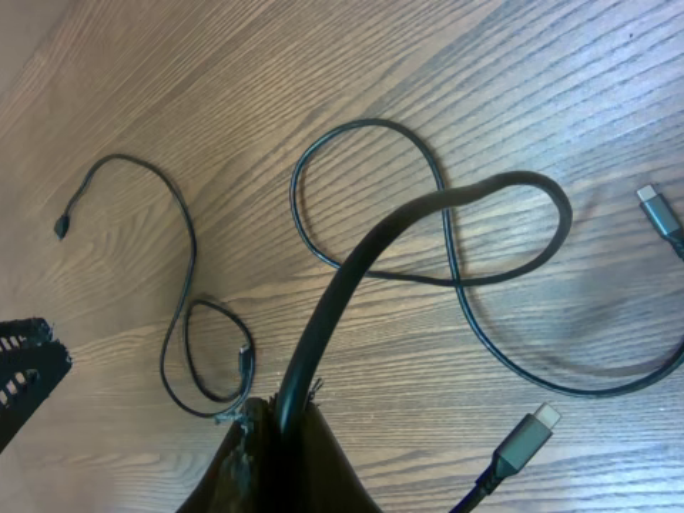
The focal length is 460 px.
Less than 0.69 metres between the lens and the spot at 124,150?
Yep.
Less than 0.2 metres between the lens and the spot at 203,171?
Nope.
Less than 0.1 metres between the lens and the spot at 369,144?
Nope.
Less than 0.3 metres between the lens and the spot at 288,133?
Nope.
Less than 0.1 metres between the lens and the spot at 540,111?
Nope.
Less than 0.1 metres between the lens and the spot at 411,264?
Nope.
